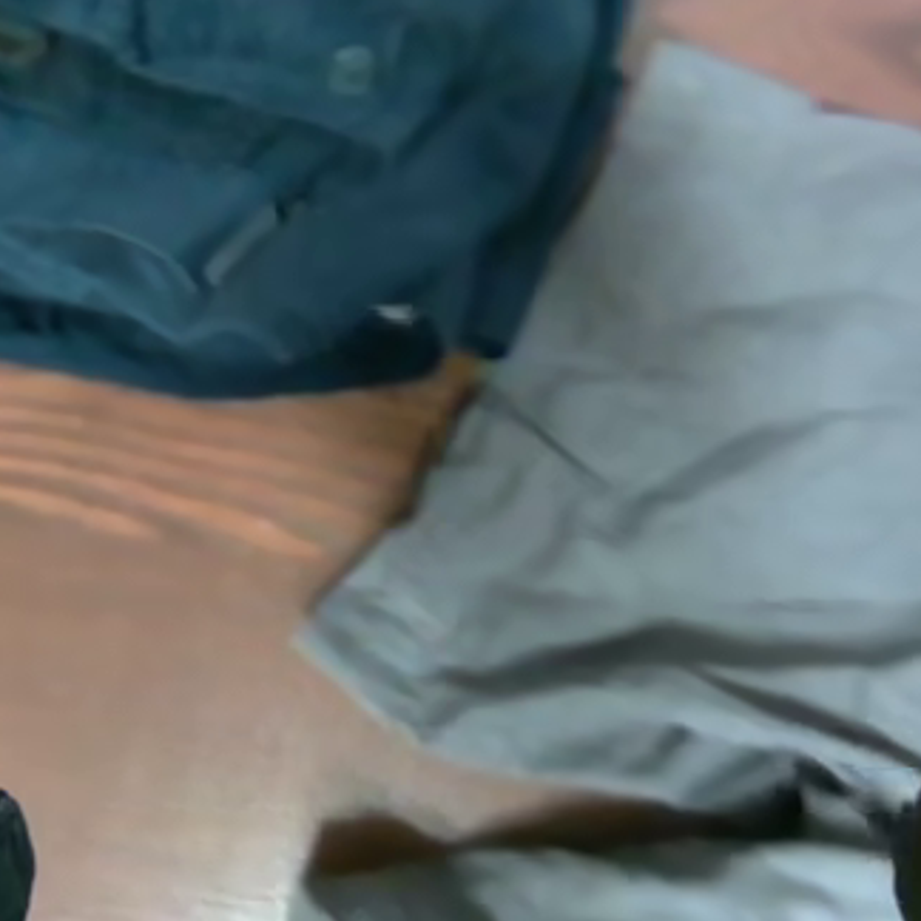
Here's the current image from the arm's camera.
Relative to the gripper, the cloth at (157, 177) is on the left.
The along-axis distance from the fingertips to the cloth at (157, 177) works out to 22.9 centimetres.
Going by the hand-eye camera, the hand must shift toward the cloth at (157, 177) up.
